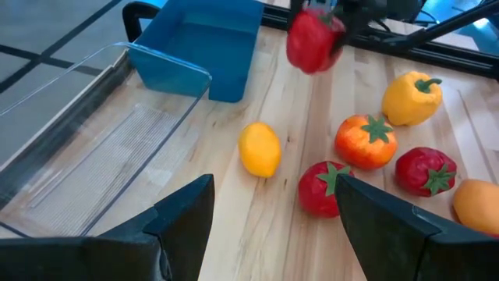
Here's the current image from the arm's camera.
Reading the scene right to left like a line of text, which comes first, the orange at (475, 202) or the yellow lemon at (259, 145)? the orange
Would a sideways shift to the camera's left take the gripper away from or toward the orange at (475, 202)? away from
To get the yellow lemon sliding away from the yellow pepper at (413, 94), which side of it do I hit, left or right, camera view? right
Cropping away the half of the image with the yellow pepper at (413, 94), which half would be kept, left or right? left
